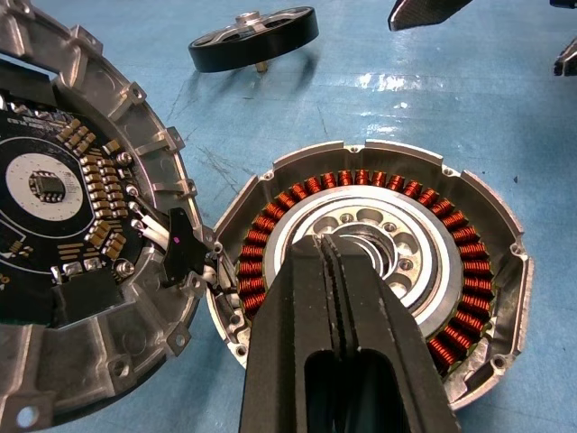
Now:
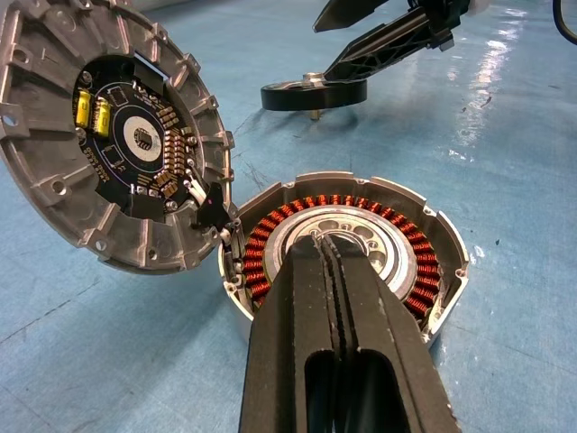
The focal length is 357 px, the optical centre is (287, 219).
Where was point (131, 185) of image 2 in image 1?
[51, 270]
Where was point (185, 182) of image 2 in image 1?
[133, 223]
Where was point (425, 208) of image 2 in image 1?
[445, 168]
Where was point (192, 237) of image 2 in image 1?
[168, 299]
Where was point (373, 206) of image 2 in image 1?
[377, 177]
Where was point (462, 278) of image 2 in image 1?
[521, 256]
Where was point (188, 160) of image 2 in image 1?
[128, 188]
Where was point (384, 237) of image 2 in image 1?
[404, 217]
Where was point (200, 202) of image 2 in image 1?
[164, 246]
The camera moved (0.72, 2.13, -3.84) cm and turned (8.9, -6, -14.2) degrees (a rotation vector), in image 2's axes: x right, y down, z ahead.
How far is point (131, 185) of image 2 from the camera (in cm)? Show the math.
In image 1: (51, 270)
Lens distortion: small
With the camera's turn undone = (51, 270) rotated by (-8.9, 6, 14.2) degrees = (85, 269)
Disparity in y = 269 - 185 = 84 px
Pixels from centre = 269 - 219 = 50 px
Depth = (focal length * move down - pixels from centre * move ahead) / disparity = (357 * 2.13 - 50 * (-3.84)) / 84 = (760.41 - (-192)) / 84 = 952.41 / 84 = 11.3 cm
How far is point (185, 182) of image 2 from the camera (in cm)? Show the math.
In image 1: (133, 223)
Lens distortion: small
With the camera's turn undone = (133, 223) rotated by (-8.9, 6, 14.2) degrees = (171, 245)
Disparity in y = 245 - 182 = 63 px
Pixels from centre = 245 - 219 = 26 px
Depth = (focal length * move down - pixels from centre * move ahead) / disparity = (357 * 2.13 - 26 * (-3.84)) / 63 = (760.41 - (-99.84)) / 63 = 860.25 / 63 = 13.7 cm
